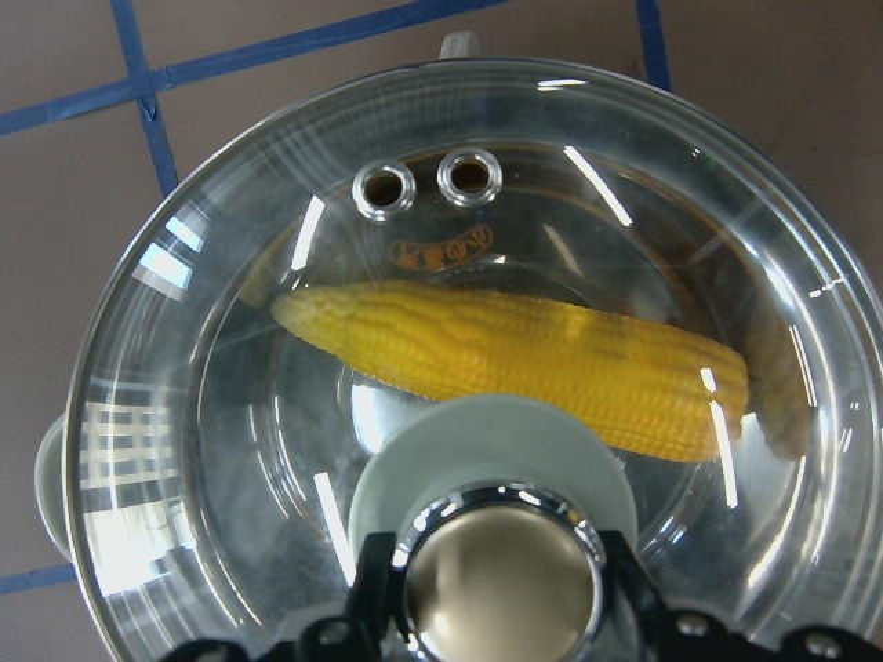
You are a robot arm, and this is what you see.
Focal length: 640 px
Should the jaws be shifted right to match up with the lid?
[1] No
[2] Yes
1
How do I reposition the tool tip sideways and up or down so it's aimed at the corn at (624, 373)?
[1] 2.0 inches left, then 1.5 inches up
[2] 2.0 inches left, then 1.5 inches down
[3] 2.0 inches right, then 1.5 inches up
[4] 2.0 inches right, then 1.5 inches down
3
How far does the TCP still need to travel forward to reach the level of the corn at (624, 373)?
[1] 2.7 inches
[2] 1.4 inches
1
